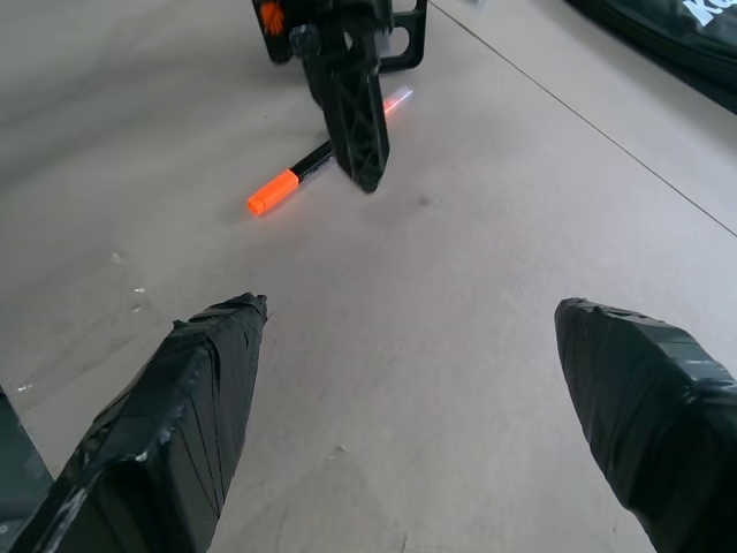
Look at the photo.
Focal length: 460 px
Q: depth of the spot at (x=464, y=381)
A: About 21.4cm
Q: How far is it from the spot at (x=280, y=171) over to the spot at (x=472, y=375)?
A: About 15.5cm
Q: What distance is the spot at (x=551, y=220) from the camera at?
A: About 27.2cm
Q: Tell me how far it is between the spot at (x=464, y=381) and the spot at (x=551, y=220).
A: About 12.1cm
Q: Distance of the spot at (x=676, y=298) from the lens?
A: About 25.3cm
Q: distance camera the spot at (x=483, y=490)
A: About 19.1cm
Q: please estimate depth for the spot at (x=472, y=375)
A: About 21.6cm
